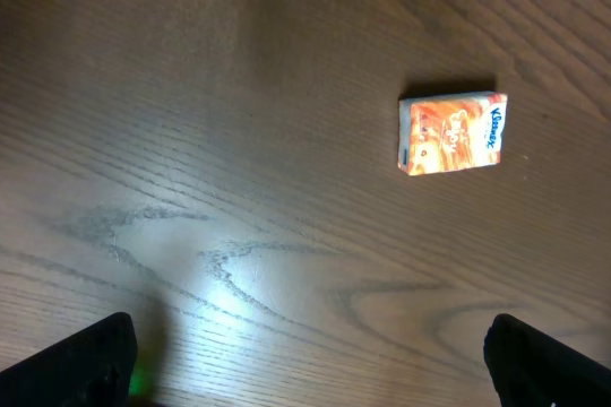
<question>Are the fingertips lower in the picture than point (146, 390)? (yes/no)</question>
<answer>No</answer>
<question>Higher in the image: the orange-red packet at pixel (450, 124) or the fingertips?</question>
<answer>The orange-red packet at pixel (450, 124)</answer>
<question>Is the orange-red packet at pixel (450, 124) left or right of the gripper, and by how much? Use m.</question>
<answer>Right 0.100 metres</answer>
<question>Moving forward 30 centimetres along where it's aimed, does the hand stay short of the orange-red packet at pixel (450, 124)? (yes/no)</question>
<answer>No</answer>
